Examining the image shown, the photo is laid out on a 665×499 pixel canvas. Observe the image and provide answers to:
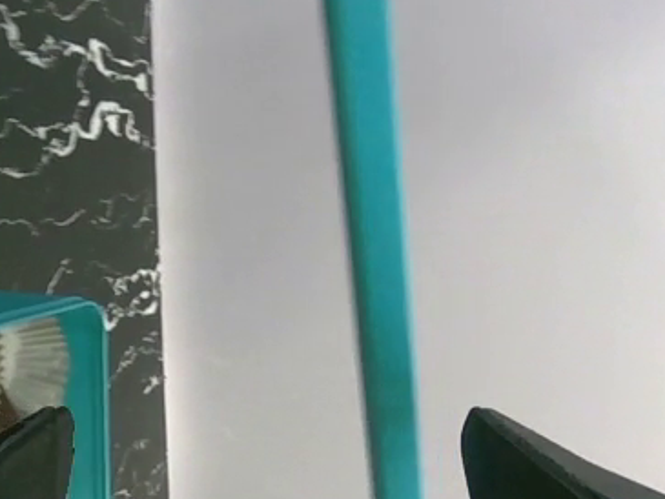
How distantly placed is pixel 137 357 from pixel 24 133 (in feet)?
0.728

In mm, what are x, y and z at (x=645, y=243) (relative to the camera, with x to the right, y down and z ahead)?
(240, -3, 572)

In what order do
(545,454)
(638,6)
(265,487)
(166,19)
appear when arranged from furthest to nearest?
(265,487) > (166,19) > (638,6) > (545,454)

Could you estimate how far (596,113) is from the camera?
0.563m

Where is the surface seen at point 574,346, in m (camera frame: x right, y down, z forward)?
(0.195, 0.080, 0.591)

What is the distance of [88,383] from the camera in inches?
14.56

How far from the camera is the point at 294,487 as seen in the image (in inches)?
25.35

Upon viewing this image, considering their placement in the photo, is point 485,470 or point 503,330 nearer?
point 485,470

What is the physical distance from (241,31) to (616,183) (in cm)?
31.5

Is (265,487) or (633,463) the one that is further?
(265,487)

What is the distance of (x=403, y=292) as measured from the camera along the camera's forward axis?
14.3 centimetres

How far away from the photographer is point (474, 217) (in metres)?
0.586

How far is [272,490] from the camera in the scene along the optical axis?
648 mm

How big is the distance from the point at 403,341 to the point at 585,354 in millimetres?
493

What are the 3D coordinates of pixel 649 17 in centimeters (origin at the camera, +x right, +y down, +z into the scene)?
(22.5, -16.4, 54.9)

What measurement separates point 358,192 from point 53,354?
28.4cm

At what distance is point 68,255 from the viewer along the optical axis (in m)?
0.439

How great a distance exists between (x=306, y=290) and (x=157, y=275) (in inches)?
5.00

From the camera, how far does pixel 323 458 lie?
2.084 feet

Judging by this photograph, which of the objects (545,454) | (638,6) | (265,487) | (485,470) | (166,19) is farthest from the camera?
(265,487)

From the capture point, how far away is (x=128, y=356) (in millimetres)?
535

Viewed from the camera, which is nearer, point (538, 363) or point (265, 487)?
point (538, 363)

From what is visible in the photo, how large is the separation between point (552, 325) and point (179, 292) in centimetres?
31.6
